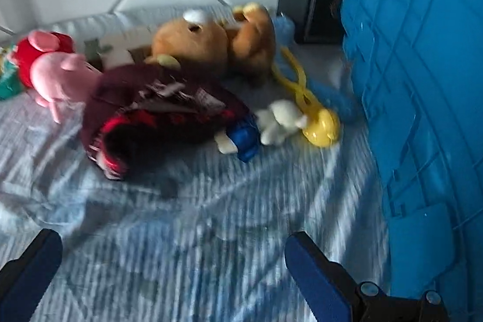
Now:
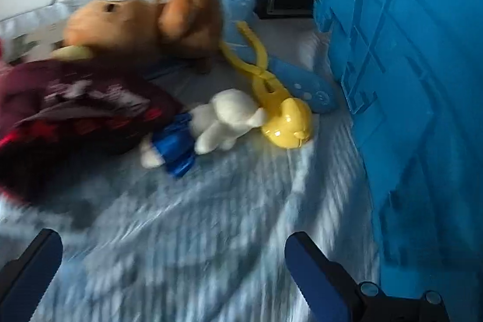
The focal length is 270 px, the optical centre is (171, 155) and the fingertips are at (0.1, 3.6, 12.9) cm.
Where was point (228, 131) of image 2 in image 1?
[281, 131]
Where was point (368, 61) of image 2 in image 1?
[380, 85]
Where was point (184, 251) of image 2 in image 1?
[249, 216]
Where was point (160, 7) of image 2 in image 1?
[231, 32]
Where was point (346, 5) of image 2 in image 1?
[367, 43]
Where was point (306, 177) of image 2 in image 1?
[334, 168]
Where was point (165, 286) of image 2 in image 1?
[237, 241]
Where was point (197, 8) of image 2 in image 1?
[260, 36]
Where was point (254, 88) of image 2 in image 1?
[297, 100]
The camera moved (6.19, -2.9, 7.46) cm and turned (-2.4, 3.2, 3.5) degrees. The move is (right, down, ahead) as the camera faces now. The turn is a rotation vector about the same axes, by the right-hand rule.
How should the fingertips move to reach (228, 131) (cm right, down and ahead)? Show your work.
Same point in image 1: (281, 131)
Lens distortion: too large to triangulate
Depth ≈ 22.6 cm
Right of the camera = (x − centre x) × depth / focal length = (228 − 171) × 22.6 / 270 = 4.8 cm
Down from the camera = (y − centre y) × depth / focal length = (131 − 155) × 22.6 / 270 = -2.0 cm
Offset = (right, down, depth) − fingertips = (4.8, -2.0, 22.6) − (0.1, 3.6, 12.9) = (4.7, -5.6, 9.7) cm
Between the fingers? no
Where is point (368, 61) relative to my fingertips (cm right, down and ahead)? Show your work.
Same point in image 1: (380, 85)
Lens distortion: too large to triangulate
Depth ≈ 14.8 cm
Right of the camera ≈ 14.3 cm
Down from the camera ≈ -6.8 cm
Offset = (right, down, depth) − fingertips = (14.3, -6.8, 14.8) − (0.1, 3.6, 12.9) = (14.2, -10.4, 1.9) cm
Between the fingers? no
